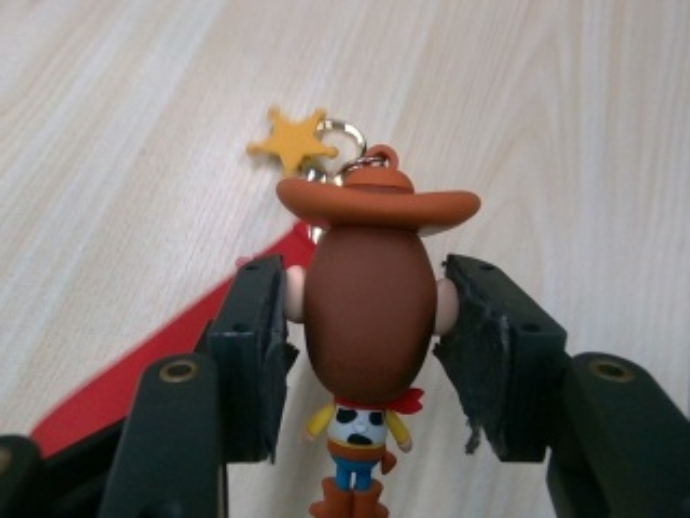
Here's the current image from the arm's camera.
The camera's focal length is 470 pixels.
[INFO] the surface at column 318, row 303 → the surface at column 531, row 357 length: 3.5 cm.
[INFO] the surface at column 177, row 134 → the surface at column 199, row 290 length: 5.8 cm.
[INFO] the surface at column 516, row 363 → the surface at column 505, row 344 length: 0.3 cm.
[INFO] nearer item, the surface at column 460, row 137 vs the surface at column 199, row 290: The surface at column 199, row 290.
[INFO] range to the surface at column 531, row 357: 7.0 cm.
[INFO] distance camera to the surface at column 505, row 344: 7.2 cm.
[INFO] closer to camera (the surface at column 177, row 134 vs the surface at column 318, row 303): The surface at column 318, row 303.
[INFO] distance from camera to the surface at column 516, row 363: 7.0 cm.
